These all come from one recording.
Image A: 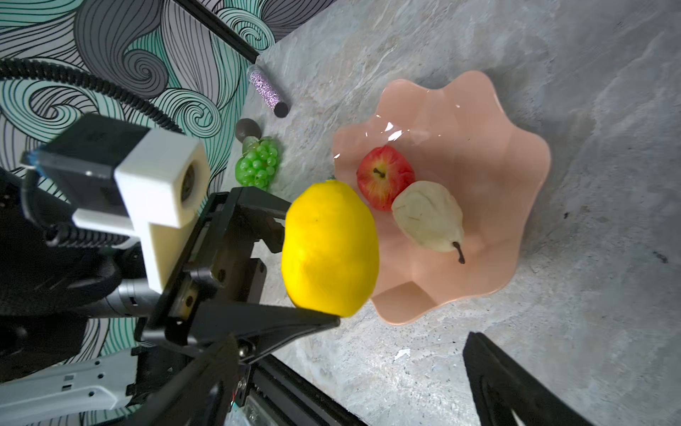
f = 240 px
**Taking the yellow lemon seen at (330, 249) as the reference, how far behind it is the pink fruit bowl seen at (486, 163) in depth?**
4.4 inches

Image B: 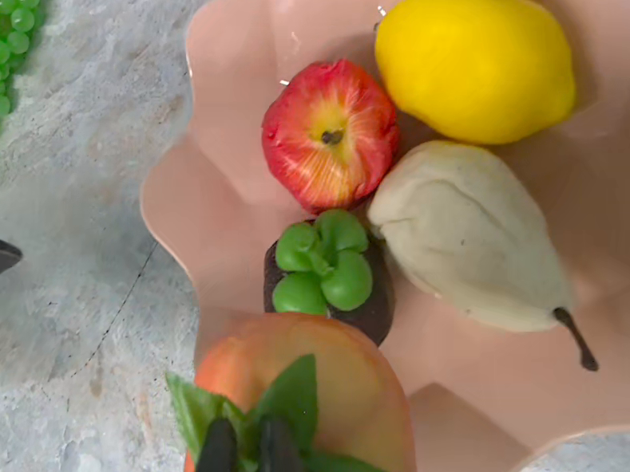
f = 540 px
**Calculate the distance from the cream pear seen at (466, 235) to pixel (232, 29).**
6.2 inches

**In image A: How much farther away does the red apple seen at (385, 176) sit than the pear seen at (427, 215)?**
1.5 inches

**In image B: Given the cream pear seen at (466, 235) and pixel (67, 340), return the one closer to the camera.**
the cream pear seen at (466, 235)

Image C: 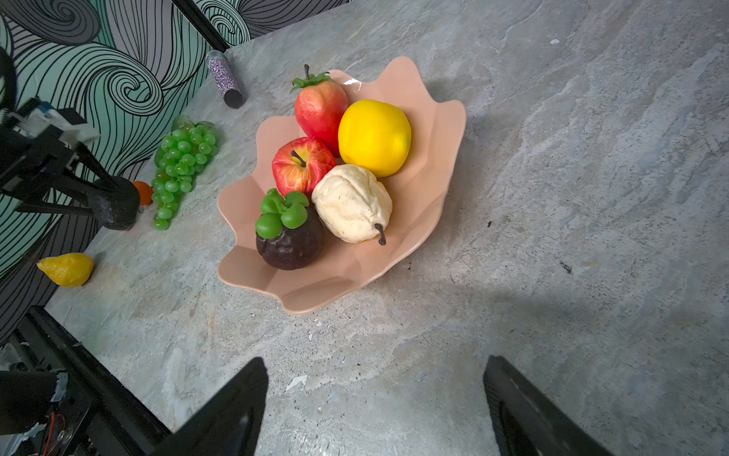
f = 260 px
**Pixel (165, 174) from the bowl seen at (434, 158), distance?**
18.1 inches

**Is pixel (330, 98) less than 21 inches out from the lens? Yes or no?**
yes

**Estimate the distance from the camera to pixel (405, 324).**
8.2 inches

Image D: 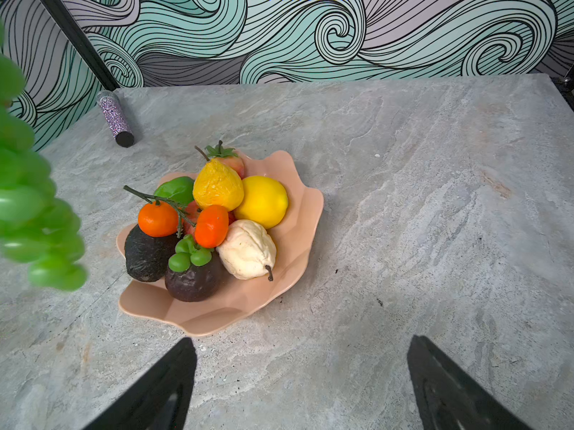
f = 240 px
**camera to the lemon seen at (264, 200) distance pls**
11.8 inches

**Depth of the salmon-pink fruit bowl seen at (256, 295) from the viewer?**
10.3 inches

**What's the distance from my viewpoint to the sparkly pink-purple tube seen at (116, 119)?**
22.7 inches

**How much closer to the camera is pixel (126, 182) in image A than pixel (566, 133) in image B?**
6.3 inches

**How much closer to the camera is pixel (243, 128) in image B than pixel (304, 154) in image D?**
5.8 inches

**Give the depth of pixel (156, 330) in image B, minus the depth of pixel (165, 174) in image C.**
-3.6 inches

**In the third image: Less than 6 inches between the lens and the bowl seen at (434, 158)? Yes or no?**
no

